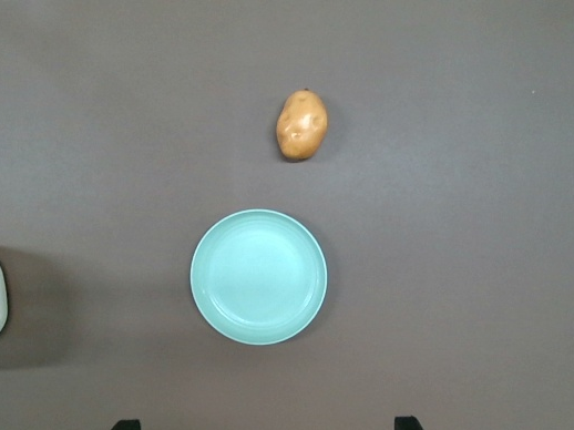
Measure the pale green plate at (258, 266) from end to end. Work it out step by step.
Real span ≈ 19.6 cm
Endpoints: (191, 277), (326, 277)
Apparent span = 326 - 191 = 135 px
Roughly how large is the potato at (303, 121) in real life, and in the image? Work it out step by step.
Real span ≈ 9.2 cm
Endpoints: (288, 158), (315, 93)
Apparent span = sqrt((315 - 288)^2 + (158 - 93)^2) = 70 px
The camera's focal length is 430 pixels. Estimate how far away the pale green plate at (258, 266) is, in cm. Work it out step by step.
Depth = focal length * real span / apparent span = 430 * 19.6 / 135 = 62.4 cm
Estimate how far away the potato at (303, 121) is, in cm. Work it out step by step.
Depth = focal length * real span / apparent span = 430 * 9.2 / 70 = 56.5 cm
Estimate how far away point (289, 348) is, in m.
0.655
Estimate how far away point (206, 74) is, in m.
0.609
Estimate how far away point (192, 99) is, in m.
0.613
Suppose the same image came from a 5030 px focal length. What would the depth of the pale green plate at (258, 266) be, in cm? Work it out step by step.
Depth = focal length * real span / apparent span = 5030 * 19.6 / 135 = 730.3 cm
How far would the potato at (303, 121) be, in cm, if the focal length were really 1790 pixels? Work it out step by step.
Depth = focal length * real span / apparent span = 1790 * 9.2 / 70 = 235.3 cm
